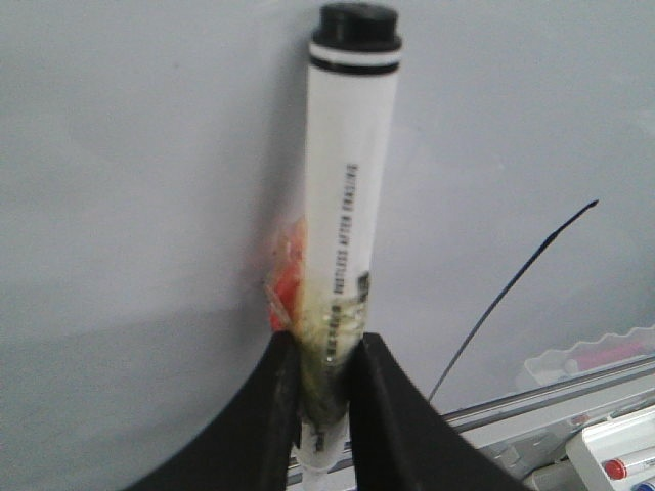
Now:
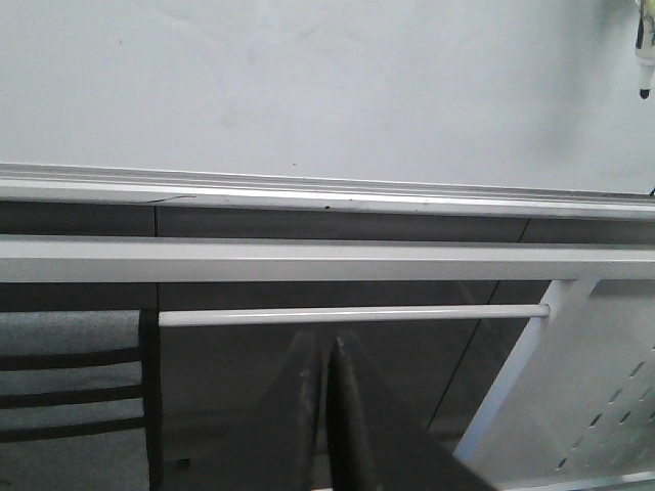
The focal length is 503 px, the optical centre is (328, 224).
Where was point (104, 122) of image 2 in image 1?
out of view
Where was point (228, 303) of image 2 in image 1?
out of view
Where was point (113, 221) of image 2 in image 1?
out of view
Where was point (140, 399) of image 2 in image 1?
out of view
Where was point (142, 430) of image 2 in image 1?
out of view
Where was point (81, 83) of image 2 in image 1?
out of view
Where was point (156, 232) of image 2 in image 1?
out of view
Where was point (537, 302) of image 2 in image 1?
out of view
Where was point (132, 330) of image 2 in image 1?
out of view
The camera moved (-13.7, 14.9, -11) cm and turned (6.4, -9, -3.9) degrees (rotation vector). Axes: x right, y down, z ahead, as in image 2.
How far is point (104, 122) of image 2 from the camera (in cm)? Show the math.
Match in image 1: out of view, so can't triangulate
Estimated depth ≈ 24.1 cm
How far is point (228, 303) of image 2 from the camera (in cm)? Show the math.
Match in image 1: out of view, so can't triangulate
Estimated depth ≈ 33.4 cm
